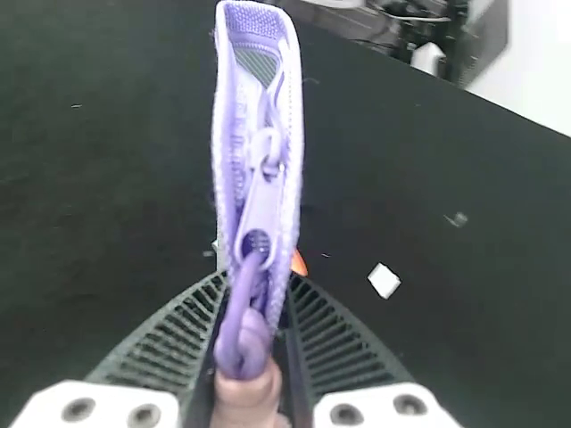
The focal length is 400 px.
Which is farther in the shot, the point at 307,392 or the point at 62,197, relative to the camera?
the point at 62,197

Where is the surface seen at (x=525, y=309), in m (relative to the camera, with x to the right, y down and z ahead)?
(0.237, 0.098, 0.394)

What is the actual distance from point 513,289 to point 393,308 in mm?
130

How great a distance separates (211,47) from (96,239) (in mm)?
232

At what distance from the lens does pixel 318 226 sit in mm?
382

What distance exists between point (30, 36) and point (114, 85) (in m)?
0.096

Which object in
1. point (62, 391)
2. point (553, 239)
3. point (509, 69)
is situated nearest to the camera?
point (62, 391)

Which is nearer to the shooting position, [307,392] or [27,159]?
[307,392]

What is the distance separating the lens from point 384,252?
0.386 meters

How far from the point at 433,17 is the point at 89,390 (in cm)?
168.1

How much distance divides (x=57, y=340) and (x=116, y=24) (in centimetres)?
30.9

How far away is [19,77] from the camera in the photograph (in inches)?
14.79

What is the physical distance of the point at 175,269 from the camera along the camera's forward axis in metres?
0.341

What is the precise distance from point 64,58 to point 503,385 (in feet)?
1.671

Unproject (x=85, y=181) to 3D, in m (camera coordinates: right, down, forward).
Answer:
(-0.169, -0.024, 0.353)

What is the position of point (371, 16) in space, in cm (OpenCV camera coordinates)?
(36.8, -77.9, 164.2)

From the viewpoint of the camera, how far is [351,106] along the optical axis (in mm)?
439

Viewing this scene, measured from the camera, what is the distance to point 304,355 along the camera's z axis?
0.094 metres

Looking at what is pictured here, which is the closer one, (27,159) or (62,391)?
(62,391)

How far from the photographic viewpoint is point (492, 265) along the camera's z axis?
1.326ft

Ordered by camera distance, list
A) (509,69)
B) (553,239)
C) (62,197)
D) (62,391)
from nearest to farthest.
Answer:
(62,391)
(62,197)
(553,239)
(509,69)

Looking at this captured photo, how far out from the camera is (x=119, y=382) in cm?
8.5

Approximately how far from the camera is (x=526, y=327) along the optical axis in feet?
1.273
